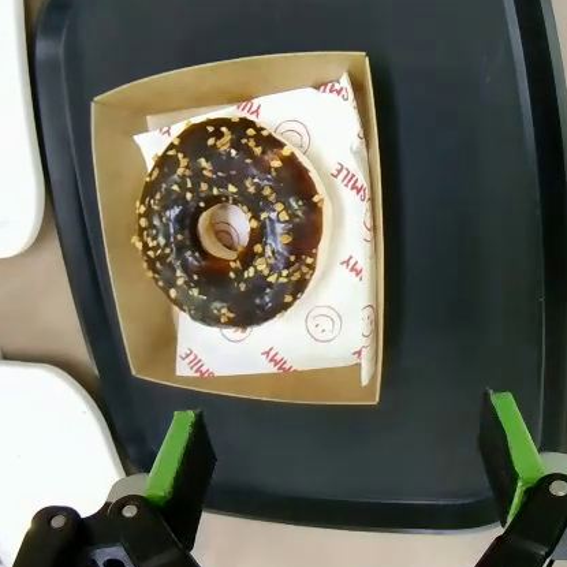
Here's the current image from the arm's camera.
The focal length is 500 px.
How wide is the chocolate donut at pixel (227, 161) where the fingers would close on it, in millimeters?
Around 86 millimeters, I'd say.
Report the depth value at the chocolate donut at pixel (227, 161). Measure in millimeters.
The depth is 197 millimeters.
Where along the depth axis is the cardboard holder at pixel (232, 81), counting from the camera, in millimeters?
Roughly 202 millimeters.
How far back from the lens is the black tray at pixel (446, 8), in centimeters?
About 18.8 centimeters.
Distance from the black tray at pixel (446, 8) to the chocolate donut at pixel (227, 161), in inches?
The distance is about 4.5 inches.
